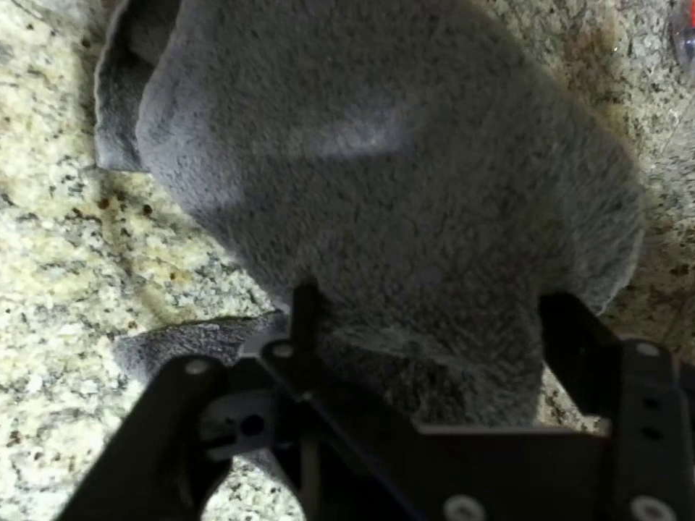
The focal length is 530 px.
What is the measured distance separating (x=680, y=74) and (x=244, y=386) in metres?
0.50

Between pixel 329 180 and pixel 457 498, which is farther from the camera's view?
pixel 329 180

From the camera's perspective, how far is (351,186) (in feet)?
0.50

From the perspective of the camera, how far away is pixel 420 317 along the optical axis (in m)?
0.14

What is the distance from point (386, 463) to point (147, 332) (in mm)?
214

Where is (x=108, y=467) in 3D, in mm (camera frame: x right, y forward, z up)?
(-38, 85, -33)

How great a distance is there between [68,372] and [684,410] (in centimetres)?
24.8

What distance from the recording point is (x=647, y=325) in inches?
14.56

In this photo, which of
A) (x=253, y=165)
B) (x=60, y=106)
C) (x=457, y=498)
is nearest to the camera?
(x=457, y=498)

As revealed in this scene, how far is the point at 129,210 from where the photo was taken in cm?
25.6

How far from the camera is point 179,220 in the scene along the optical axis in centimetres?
26.7

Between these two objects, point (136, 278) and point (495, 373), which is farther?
point (136, 278)

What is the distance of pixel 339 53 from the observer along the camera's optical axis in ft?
0.51

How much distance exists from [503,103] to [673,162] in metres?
0.38

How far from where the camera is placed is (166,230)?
0.869 feet

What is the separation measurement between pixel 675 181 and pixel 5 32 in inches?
17.98

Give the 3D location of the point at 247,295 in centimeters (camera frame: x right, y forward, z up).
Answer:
(-5.4, 28.9, -1.9)

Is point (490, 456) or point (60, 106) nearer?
point (490, 456)

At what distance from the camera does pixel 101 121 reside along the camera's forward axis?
225 mm

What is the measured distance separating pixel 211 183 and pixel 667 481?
0.462ft

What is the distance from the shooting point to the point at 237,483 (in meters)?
0.30

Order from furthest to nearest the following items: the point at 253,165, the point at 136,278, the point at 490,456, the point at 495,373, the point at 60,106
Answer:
the point at 136,278 → the point at 60,106 → the point at 253,165 → the point at 495,373 → the point at 490,456

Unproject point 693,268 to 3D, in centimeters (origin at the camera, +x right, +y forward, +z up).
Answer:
(23.8, 37.0, -0.5)
